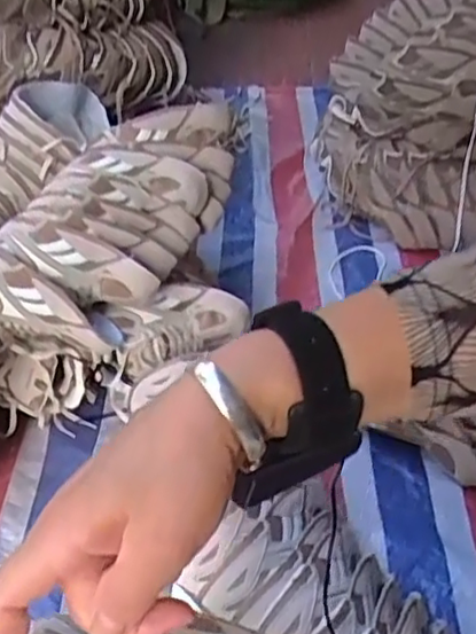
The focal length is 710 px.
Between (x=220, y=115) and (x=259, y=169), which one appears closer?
(x=220, y=115)

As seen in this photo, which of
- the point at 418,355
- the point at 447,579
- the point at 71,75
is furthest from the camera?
the point at 71,75

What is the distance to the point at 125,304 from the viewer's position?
1.012 m

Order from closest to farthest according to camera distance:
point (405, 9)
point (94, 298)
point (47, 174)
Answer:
1. point (94, 298)
2. point (47, 174)
3. point (405, 9)

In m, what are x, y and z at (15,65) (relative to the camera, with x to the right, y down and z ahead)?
(-0.396, -0.443, 1.300)

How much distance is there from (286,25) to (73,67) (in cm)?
101.4

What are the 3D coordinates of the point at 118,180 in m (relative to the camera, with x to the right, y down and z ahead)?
(-0.175, -0.198, 1.059)

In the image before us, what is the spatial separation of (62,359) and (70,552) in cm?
79.0

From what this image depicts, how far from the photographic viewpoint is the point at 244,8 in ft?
7.293

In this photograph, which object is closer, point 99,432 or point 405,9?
point 99,432

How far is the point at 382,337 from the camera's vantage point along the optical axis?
307 mm

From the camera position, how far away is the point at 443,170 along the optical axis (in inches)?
50.58

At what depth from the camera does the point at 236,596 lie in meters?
0.710

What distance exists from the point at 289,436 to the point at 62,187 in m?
0.807

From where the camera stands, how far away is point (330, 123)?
4.983 ft

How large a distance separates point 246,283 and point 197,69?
1.553m

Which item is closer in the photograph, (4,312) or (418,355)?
(418,355)

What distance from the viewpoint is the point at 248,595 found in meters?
0.714

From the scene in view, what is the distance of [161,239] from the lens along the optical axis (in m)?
1.057

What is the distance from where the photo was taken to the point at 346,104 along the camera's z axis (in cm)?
146.4

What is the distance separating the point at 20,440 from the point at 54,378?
0.106 meters

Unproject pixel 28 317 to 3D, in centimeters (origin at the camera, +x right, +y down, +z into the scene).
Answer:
(-27.7, 0.1, 93.2)

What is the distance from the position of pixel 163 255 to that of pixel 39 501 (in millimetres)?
393
